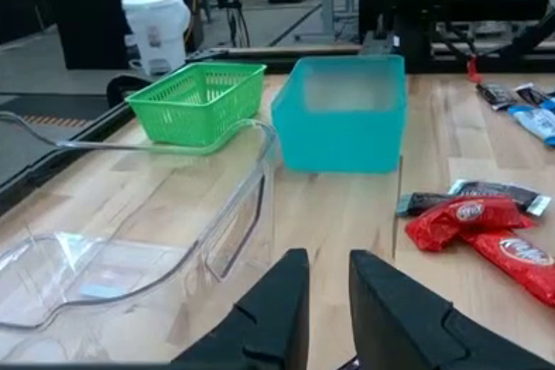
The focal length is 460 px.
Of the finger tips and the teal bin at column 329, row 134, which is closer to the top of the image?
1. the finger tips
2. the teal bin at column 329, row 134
2.
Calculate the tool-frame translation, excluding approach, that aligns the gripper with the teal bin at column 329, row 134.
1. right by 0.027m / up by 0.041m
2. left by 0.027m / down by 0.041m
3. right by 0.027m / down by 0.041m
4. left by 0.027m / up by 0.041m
3.
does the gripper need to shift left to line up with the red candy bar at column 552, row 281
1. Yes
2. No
2.
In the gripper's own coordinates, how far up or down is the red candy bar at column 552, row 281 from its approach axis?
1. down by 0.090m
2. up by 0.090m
1.
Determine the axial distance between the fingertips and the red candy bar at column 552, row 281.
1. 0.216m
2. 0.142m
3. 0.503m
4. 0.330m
2.
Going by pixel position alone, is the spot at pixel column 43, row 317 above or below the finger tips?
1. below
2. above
1.
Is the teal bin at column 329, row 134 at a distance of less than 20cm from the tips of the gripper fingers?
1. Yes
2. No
2.
